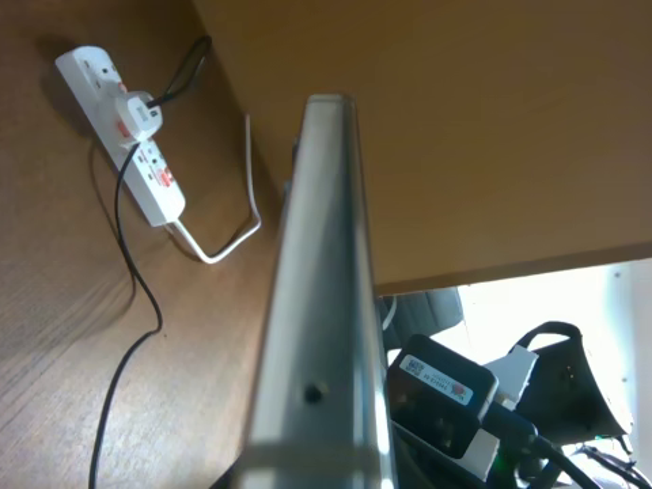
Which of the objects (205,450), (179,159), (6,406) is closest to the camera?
(6,406)

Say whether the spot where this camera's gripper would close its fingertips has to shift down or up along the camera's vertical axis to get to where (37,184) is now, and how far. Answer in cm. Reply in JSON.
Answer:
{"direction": "up", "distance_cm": 8.9}

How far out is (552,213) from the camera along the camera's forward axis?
829 mm

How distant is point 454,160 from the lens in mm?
824

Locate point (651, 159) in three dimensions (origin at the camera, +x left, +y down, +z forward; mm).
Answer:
(-561, -147, 740)

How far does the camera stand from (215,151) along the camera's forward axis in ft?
2.410

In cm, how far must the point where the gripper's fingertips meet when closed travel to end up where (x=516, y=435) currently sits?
13.5

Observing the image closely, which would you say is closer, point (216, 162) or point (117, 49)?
point (117, 49)

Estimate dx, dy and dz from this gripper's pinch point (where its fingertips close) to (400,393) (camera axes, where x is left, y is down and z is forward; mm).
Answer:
(-32, 33, 103)

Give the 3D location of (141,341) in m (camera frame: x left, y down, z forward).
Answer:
(0.199, 0.105, 0.480)

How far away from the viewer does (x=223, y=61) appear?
2.741 ft

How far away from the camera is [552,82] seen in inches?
28.32

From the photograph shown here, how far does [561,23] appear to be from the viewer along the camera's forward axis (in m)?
0.678

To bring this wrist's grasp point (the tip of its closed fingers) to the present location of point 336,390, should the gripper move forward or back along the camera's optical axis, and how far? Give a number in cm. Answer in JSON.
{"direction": "back", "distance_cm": 2.9}

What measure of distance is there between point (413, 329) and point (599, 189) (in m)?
2.099

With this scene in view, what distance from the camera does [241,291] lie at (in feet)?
2.309

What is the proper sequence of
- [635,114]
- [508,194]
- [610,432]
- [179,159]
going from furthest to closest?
[508,194] > [635,114] > [179,159] > [610,432]

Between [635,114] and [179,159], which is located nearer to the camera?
[179,159]

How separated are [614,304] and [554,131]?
8.946 ft

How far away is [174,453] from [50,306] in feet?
0.699

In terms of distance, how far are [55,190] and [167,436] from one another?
280 millimetres

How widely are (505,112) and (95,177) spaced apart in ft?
2.125

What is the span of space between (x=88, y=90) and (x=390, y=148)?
530mm

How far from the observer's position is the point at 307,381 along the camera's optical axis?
0.066 m

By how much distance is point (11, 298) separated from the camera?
35.7 cm

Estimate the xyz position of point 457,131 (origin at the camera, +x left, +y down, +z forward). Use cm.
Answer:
(-23.9, -20.6, 79.7)

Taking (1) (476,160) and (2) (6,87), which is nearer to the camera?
(2) (6,87)
